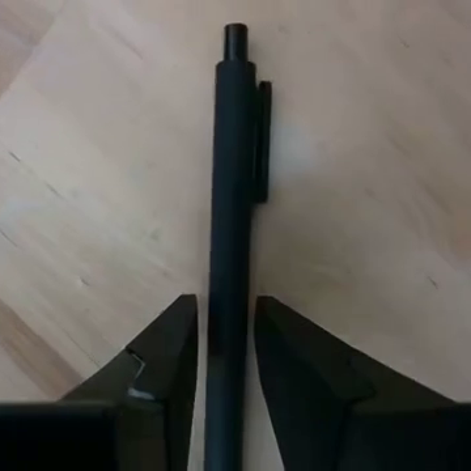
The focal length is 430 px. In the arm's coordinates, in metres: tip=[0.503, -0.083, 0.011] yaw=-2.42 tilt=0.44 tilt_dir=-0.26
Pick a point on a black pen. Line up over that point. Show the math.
Black pen: pixel (232, 183)
Going straight down, the gripper lands at: (227, 313)
Offset right in the image ≈ 0.004 m
Offset up in the image ≈ 0.031 m
Image right, in the arm's axes = (cos(yaw), sin(yaw)) = (cos(-2.42), sin(-2.42)) = (-0.751, -0.661)
Image up, in the arm's axes = (-sin(yaw), cos(yaw)) = (0.661, -0.751)
Move = offset right * image right + offset up * image up = 0.004 * (-0.751, -0.661) + 0.031 * (0.661, -0.751) = (0.017, -0.026) m
New position = tip + move = (0.503, -0.083) + (0.017, -0.026) = (0.520, -0.109) m
Distance to move = sqrt(0.017^2 + (-0.026)^2) = 0.031 m
Lined up already (within 0.02 m)? 0.031 >= 0.02, so no
